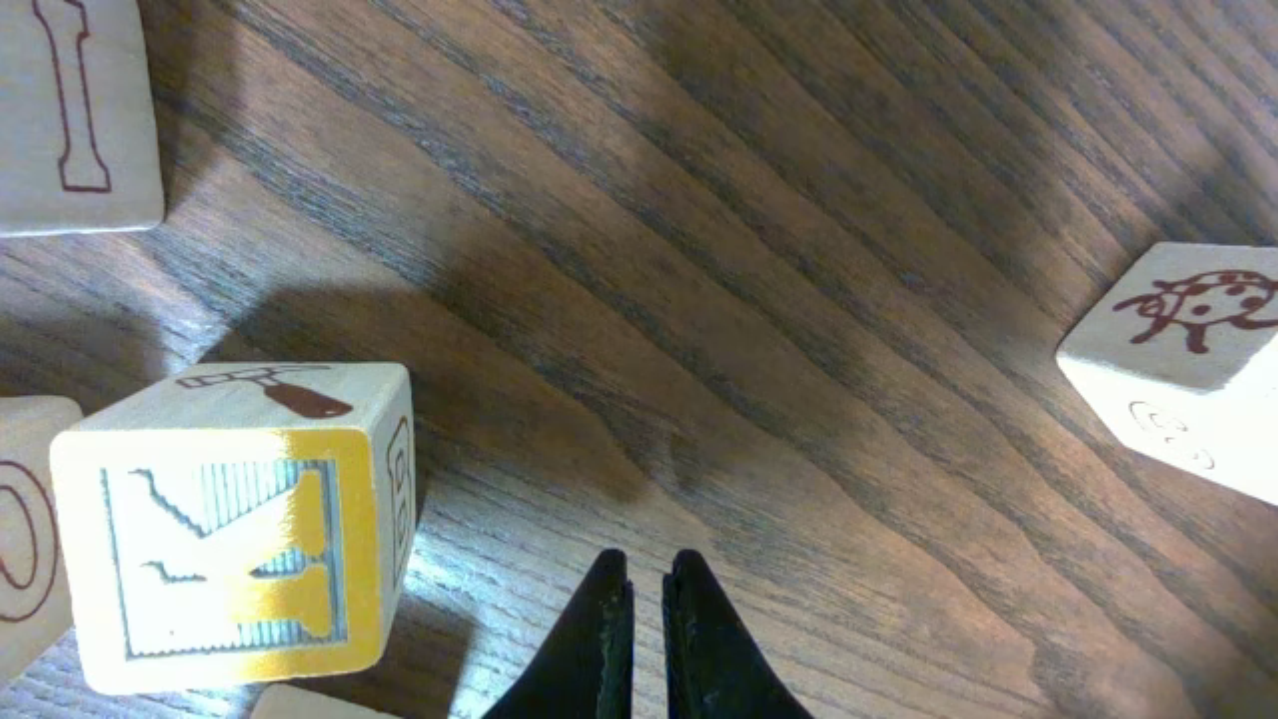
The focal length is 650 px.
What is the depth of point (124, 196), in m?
0.08
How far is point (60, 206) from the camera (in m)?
0.07
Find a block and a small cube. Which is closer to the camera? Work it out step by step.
Block: pixel (236, 510), depth ≈ 6.7 cm
Small cube: pixel (1169, 352), depth ≈ 10.2 cm
Comparison: 6.7 < 10.2
Closer to the camera: block
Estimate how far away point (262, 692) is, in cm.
10.3
